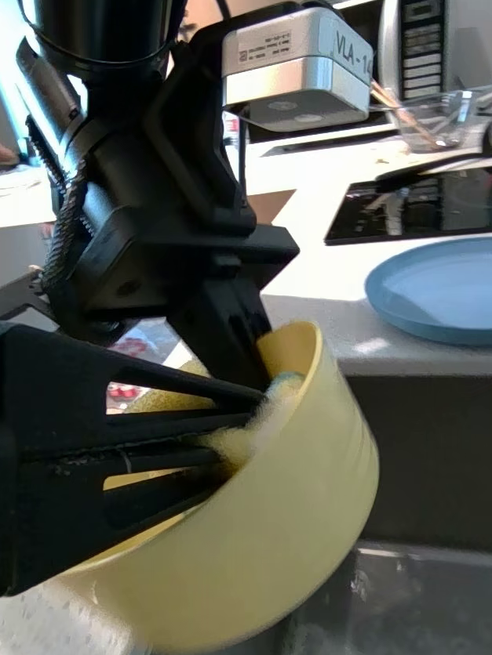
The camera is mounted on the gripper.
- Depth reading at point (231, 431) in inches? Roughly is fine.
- 5 inches.
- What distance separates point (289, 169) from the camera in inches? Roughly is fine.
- 47 inches.
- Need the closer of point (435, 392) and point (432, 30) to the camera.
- Point (435, 392).
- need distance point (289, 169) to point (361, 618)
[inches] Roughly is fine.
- 39 inches.
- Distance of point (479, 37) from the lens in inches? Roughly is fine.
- 58 inches.
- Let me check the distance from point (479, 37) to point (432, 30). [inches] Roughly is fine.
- 17 inches.
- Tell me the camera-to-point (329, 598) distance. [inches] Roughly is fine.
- 18 inches.
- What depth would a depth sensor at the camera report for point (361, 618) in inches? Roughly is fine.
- 17 inches.
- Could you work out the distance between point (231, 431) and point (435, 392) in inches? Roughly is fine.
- 13 inches.
